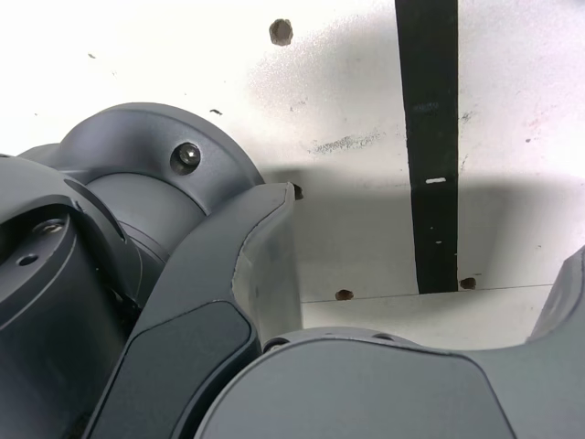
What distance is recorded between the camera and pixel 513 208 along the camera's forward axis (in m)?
0.157

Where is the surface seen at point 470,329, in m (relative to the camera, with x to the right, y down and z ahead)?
(0.103, 0.063, 0.203)

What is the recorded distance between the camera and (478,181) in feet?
0.498

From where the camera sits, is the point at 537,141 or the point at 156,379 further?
the point at 537,141

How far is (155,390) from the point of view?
0.060 m

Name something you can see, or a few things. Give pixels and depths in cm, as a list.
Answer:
- thin black strip (430, 145): 14.6 cm

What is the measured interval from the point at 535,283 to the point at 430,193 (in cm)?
7.9

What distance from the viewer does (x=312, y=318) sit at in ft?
0.698

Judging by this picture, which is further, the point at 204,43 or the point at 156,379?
the point at 204,43

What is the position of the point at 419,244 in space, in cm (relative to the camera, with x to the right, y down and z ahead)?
(6.3, 1.2, 17.4)

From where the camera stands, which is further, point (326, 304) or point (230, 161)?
point (326, 304)

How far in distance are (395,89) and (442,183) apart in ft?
0.154

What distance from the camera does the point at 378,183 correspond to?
15.8 cm

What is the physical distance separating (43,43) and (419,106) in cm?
15.1

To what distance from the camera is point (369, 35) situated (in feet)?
0.414

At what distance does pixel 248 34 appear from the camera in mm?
130

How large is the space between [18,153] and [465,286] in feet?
0.765

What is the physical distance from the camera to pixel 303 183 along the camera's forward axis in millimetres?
162
